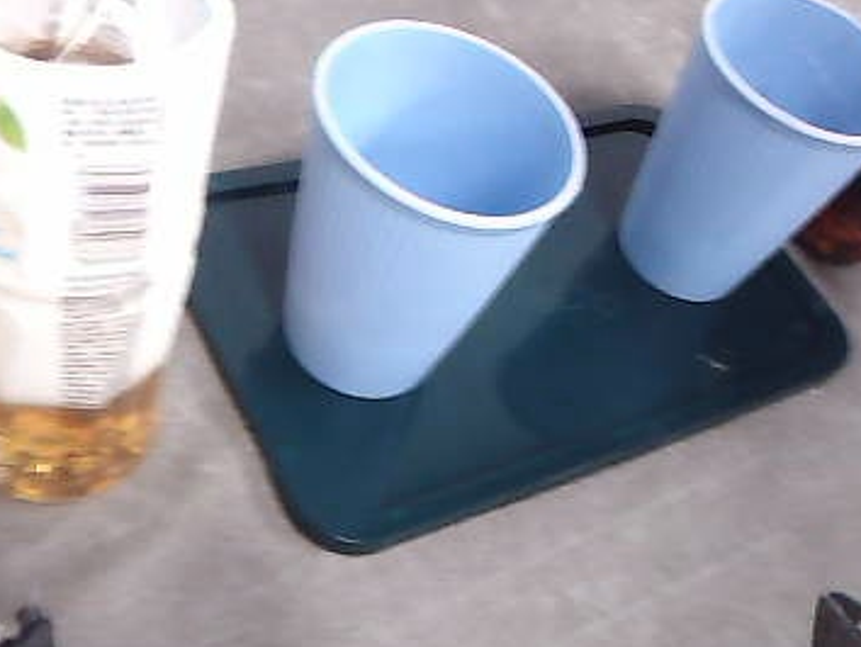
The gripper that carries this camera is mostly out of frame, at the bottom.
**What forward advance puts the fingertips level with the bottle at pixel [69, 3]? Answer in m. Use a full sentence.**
The forward distance from the fingertips along the gripper's pointing direction to the bottle at pixel [69, 3] is 0.116 m.

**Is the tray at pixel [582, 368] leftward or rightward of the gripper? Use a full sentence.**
In the photo, the tray at pixel [582, 368] is found to the right of the gripper.

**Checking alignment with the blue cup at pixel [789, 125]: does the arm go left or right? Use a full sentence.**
With respect to the fingers, the blue cup at pixel [789, 125] is located on the right.

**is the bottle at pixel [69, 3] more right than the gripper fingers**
No.

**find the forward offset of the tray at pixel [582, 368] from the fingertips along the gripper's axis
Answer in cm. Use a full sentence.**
Depth-wise, along the approach, the tray at pixel [582, 368] lies in front of the fingers by 29.3 cm.

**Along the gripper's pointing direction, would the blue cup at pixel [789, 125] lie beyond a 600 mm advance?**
No.

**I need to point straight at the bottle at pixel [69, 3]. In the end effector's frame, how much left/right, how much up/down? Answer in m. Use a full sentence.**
In the gripper's frame, pointing the fingers straight at the bottle at pixel [69, 3] calls for a shift of 0.071 m to the left and 0.062 m up.

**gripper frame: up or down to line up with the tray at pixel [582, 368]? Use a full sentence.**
In gripper coordinates, the vertical direction toward the tray at pixel [582, 368] is down.

